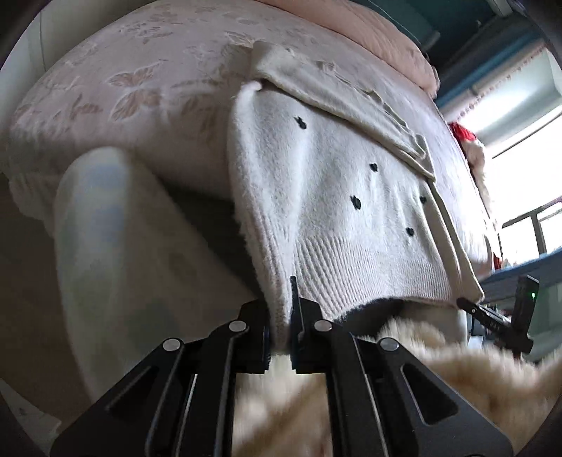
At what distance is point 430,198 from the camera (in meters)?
0.395

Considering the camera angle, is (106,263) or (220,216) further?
(220,216)

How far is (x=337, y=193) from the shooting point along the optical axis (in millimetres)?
243

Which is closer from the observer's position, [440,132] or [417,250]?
[417,250]

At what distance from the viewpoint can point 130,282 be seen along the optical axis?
147mm

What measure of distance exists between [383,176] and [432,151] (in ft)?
1.543

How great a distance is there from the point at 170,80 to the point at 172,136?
0.111m

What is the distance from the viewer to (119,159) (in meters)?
0.168

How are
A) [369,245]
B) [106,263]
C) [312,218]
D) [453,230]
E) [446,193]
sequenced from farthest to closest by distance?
[446,193], [453,230], [369,245], [312,218], [106,263]

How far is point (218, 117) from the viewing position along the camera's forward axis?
229 mm

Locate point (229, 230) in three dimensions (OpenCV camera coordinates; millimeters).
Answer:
(-55, 1, 237)

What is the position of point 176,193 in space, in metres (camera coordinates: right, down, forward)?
(-0.113, -0.039, 0.217)

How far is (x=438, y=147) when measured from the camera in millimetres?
650

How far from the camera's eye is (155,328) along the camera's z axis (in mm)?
147

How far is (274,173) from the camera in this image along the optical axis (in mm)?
189

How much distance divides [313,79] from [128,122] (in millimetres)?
320

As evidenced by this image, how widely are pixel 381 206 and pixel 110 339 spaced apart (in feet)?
1.179

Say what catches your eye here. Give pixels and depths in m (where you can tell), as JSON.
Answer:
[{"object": "folded pink quilt", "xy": [369, 31]}, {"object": "cream knit sweater", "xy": [337, 196], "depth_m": 0.240}, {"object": "fluffy cream garment", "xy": [438, 368]}, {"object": "pink bed", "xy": [133, 91], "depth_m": 0.187}]
